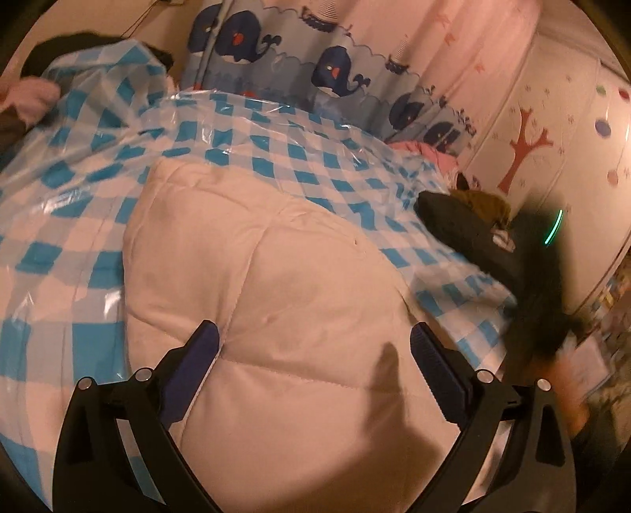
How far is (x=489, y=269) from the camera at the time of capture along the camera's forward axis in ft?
2.108

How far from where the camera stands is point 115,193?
0.253m

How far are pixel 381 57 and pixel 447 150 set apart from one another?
813 mm

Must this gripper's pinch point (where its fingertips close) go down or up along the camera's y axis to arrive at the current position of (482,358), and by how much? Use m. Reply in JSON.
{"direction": "down", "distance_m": 0.139}

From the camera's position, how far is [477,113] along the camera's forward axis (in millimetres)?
1109

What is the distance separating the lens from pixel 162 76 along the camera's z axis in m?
0.370

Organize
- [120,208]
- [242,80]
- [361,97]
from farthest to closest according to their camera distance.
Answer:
1. [361,97]
2. [242,80]
3. [120,208]

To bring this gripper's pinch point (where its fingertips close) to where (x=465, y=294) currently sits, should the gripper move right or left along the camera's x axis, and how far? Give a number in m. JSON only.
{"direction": "right", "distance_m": 0.338}

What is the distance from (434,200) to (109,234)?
2.883ft

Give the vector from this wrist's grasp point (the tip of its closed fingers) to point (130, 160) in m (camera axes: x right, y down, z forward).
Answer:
(-0.319, -0.204, 0.182)

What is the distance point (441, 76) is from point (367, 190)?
96.1cm

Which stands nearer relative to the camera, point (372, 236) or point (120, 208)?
point (120, 208)

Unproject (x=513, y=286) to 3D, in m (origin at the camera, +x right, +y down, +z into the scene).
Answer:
(0.653, 0.095, 0.587)

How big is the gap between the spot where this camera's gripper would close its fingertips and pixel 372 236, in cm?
37.4

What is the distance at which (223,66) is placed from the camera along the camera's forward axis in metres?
0.667

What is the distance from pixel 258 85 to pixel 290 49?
20.1cm

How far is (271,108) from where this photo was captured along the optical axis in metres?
0.651

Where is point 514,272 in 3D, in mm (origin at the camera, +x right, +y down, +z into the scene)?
(685, 50, 618)

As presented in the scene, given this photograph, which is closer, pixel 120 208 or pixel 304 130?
pixel 120 208

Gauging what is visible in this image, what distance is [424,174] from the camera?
1.044m

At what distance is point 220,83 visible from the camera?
2.340 feet

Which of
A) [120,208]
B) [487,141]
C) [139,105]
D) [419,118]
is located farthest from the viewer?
[487,141]

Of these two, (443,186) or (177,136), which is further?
(443,186)

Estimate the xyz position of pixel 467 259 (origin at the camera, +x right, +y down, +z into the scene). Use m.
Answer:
(0.504, 0.006, 0.676)

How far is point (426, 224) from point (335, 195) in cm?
36.2

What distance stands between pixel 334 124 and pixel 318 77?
0.223m

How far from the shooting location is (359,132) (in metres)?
0.845
